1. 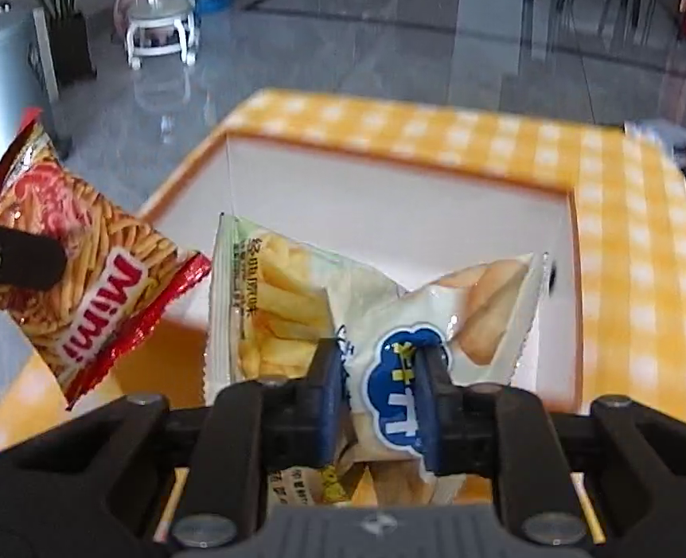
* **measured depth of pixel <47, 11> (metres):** 1.596
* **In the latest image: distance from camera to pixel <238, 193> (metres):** 0.509
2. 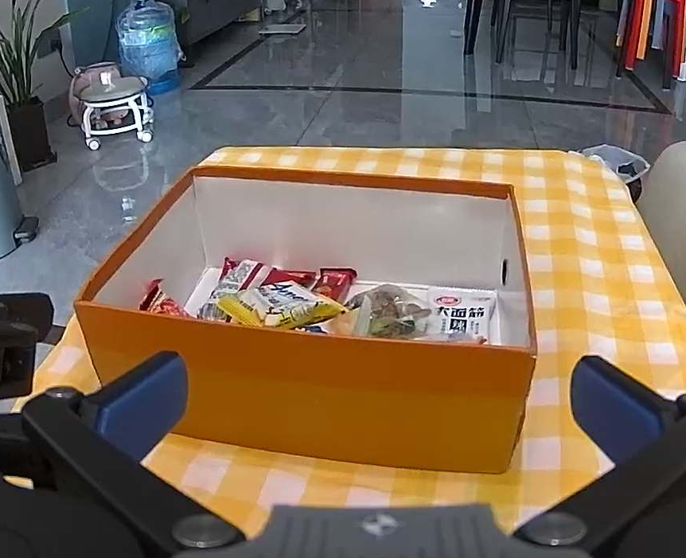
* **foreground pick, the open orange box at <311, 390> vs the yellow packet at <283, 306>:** open orange box
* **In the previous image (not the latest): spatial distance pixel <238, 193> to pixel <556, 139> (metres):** 0.405
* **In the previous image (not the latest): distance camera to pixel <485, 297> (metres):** 0.139
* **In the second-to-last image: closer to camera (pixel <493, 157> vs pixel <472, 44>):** pixel <493, 157>
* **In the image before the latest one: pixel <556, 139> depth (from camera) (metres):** 0.685
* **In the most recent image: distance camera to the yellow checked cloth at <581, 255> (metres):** 0.575
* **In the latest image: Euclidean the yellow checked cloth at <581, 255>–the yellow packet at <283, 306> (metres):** 0.316
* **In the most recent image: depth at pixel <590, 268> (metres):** 0.558
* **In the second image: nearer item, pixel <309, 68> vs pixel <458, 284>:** pixel <458, 284>
